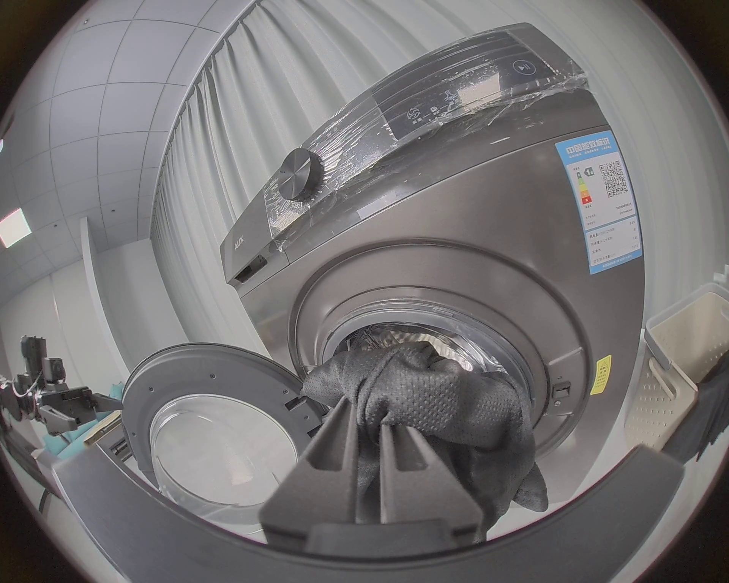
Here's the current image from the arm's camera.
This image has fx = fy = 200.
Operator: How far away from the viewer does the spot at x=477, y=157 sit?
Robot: 127 mm or so.
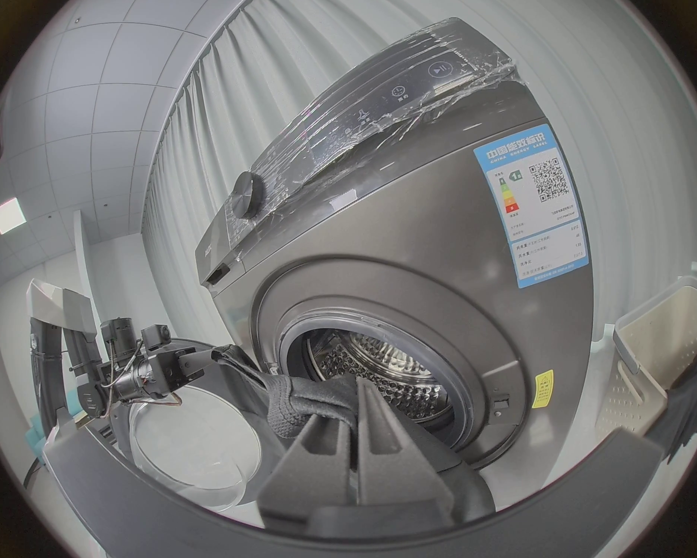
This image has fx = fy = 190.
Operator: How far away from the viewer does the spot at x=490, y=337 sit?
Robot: 152 mm or so.
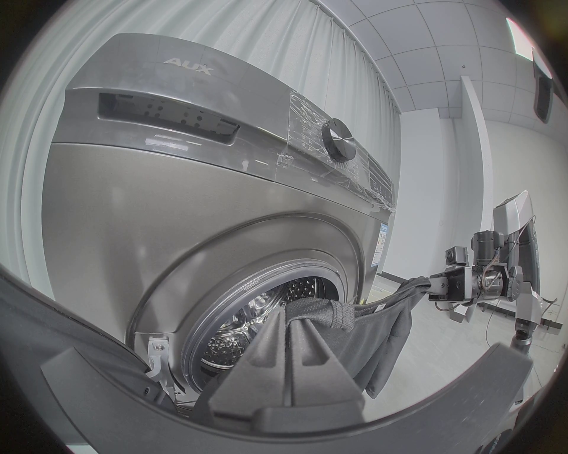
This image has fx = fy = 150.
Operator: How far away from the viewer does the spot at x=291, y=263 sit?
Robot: 199 mm or so.
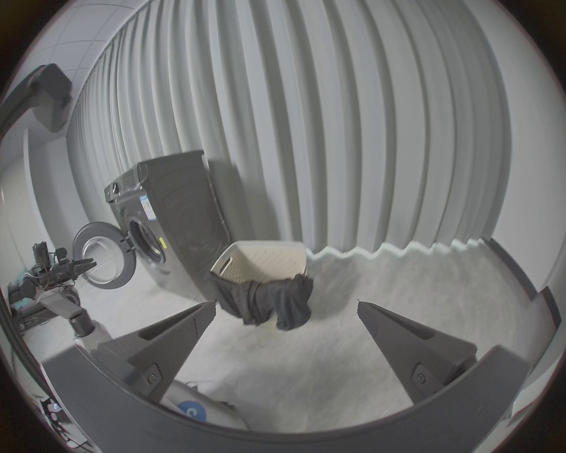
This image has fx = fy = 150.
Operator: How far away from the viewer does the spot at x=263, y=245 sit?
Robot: 748 mm or so.
